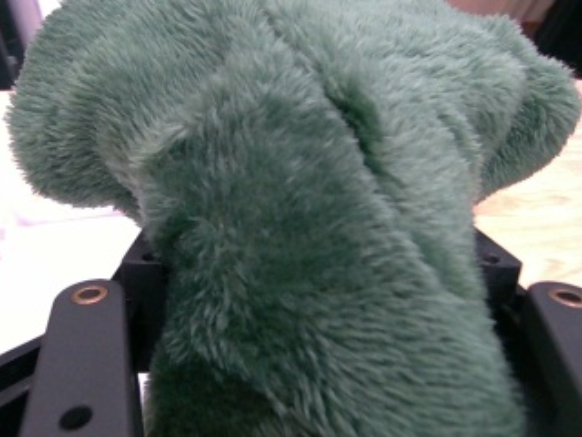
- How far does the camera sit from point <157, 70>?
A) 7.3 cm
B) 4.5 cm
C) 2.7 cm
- A) 7.3 cm
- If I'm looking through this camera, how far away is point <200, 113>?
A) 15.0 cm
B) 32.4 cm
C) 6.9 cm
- C) 6.9 cm
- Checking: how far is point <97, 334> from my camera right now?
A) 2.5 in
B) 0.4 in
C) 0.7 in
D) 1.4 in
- A) 2.5 in
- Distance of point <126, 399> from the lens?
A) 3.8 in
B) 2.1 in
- B) 2.1 in
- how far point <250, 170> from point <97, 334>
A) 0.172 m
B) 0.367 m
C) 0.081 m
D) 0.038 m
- D) 0.038 m
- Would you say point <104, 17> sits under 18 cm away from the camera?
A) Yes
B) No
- A) Yes
